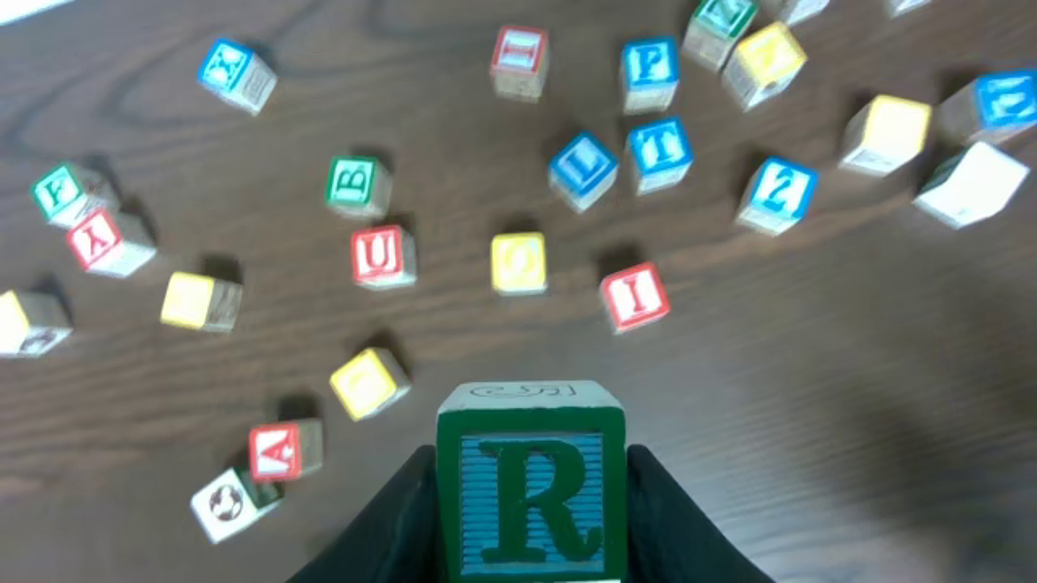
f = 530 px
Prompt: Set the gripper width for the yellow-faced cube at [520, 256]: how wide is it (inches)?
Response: I'd put it at 1.2in.

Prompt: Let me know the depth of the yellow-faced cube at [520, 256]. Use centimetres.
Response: 30.4cm from the camera.

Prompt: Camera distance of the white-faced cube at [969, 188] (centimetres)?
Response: About 28.6cm from the camera.

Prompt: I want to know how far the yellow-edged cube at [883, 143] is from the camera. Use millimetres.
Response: Approximately 294mm.

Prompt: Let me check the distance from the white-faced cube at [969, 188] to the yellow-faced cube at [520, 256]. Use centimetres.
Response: 25.0cm or so.

